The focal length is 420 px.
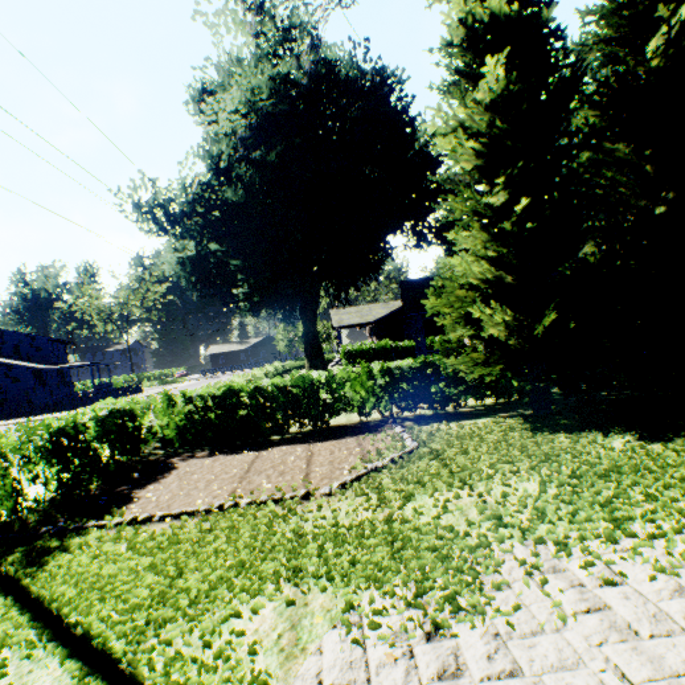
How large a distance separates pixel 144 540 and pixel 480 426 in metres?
7.98

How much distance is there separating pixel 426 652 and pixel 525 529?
231 cm

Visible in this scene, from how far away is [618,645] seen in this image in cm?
313

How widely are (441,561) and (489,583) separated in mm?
630

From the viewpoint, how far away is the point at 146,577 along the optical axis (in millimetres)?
5037

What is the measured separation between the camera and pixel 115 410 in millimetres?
11174

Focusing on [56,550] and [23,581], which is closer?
[23,581]

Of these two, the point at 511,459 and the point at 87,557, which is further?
the point at 511,459

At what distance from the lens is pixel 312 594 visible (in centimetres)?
430

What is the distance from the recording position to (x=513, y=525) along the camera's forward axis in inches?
205

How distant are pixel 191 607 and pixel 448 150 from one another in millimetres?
10972

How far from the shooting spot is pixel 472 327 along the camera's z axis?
455 inches

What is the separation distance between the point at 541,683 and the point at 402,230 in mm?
36309

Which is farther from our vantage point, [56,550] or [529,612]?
[56,550]

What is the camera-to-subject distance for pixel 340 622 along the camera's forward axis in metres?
3.81

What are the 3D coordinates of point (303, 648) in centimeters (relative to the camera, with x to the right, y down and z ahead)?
(-34, 268, 353)

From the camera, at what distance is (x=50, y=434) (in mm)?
8343

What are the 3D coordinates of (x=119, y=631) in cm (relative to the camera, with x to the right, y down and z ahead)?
(-227, 295, 410)

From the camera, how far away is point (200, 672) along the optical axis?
335cm

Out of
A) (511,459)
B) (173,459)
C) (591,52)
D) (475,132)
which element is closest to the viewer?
(511,459)

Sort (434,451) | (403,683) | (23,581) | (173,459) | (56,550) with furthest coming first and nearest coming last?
1. (173,459)
2. (434,451)
3. (56,550)
4. (23,581)
5. (403,683)

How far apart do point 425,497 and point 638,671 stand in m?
3.75

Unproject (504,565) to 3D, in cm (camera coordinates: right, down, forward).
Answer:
(172, 239, 440)
